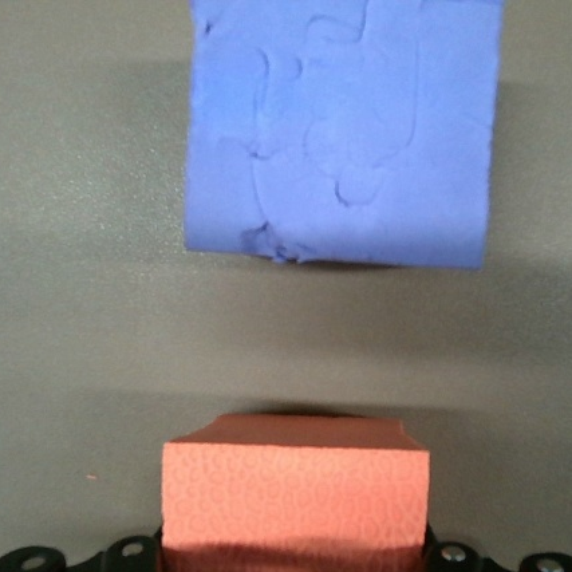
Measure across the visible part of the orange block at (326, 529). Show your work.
Real span ≈ 6.0 cm
Edges: (164, 529), (425, 529)
Apparent span = 425 - 164 = 261 px
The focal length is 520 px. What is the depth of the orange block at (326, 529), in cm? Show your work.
Depth = focal length * real span / apparent span = 520 * 6.0 / 261 = 12.0 cm
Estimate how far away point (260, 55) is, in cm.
10.1
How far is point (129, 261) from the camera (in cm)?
16.5
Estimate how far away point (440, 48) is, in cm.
10.0
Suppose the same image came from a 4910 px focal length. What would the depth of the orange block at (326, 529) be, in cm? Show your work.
Depth = focal length * real span / apparent span = 4910 * 6.0 / 261 = 112.9 cm
